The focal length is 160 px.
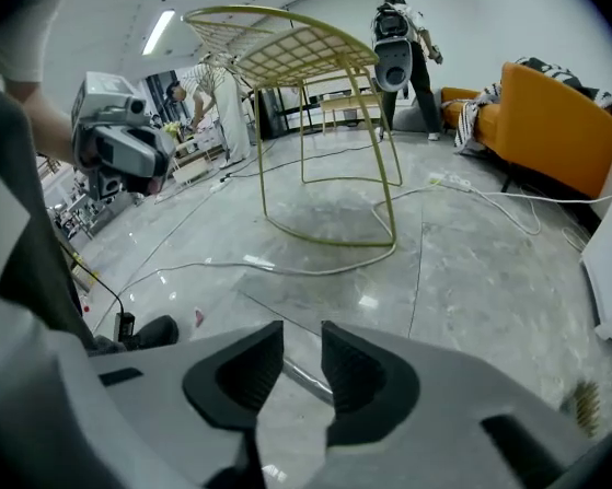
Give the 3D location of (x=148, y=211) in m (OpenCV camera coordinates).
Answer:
(-1.620, -0.334, 1.286)

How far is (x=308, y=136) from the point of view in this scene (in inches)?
86.03

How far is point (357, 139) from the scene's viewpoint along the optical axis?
142.7 cm

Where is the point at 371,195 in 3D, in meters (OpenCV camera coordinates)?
(0.253, -0.188, 0.597)

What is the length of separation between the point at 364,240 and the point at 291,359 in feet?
1.10

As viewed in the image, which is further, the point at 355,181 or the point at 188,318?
the point at 355,181

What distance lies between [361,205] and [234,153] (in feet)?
6.09

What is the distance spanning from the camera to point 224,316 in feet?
1.13

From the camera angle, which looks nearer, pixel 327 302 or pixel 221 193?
pixel 327 302

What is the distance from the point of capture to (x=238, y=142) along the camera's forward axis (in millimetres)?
1731

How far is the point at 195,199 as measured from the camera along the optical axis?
41.92 inches

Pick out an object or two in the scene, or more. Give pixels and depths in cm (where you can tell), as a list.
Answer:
- bristles (581, 404)
- handle (306, 380): 22.9 cm
- orange sofa (555, 120)

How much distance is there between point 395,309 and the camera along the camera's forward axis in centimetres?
29.0

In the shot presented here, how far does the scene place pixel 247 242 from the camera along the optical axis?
537mm

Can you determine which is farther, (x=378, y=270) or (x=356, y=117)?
(x=356, y=117)

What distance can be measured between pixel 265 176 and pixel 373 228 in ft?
2.75

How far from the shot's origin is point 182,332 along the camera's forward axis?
1.070ft

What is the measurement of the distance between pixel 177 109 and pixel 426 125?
7273mm
